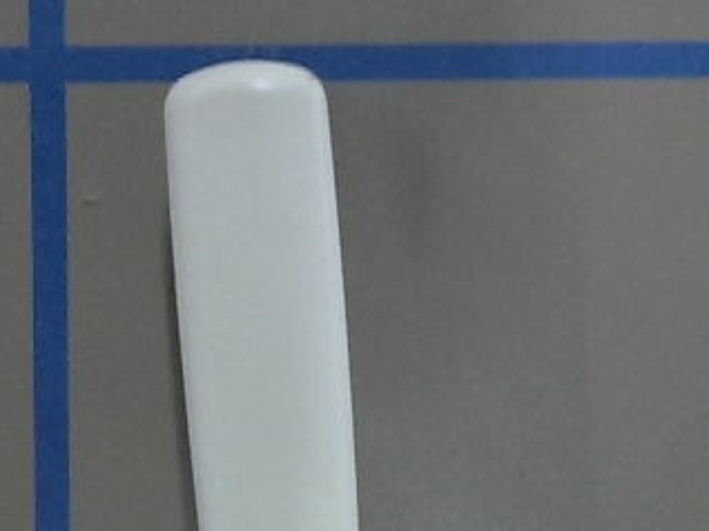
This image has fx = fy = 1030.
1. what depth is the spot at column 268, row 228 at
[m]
Estimated at 0.236 meters.
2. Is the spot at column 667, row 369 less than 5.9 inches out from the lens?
no
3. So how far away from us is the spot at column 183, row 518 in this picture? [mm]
About 296 millimeters from the camera.
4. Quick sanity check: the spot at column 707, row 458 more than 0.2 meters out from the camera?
yes
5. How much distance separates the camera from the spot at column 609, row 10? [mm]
288 millimeters or so.
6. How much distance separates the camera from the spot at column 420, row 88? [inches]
The camera is 11.3 inches from the spot at column 420, row 88.
